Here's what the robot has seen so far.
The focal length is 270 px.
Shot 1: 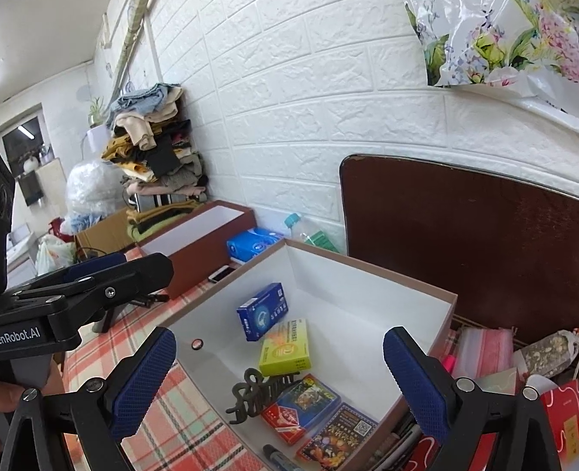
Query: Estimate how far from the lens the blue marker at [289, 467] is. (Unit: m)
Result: 0.163 m
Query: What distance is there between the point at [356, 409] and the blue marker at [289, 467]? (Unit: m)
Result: 0.137 m
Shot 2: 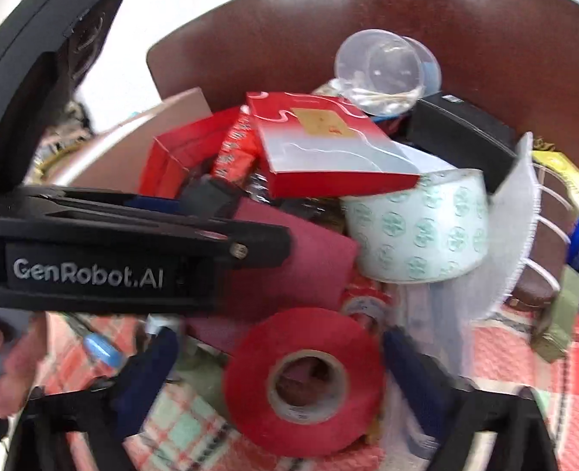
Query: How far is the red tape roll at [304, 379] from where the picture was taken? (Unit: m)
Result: 0.115 m
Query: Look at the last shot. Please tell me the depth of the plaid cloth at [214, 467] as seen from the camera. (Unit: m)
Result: 0.101 m
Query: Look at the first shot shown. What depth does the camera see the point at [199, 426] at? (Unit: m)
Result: 0.282 m
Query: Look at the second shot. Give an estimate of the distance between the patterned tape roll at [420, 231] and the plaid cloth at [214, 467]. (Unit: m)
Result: 0.167 m
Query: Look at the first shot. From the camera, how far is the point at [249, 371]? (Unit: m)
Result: 0.319 m
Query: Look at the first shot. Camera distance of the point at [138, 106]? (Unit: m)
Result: 0.553 m
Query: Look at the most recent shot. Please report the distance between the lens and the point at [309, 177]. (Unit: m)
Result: 0.138 m
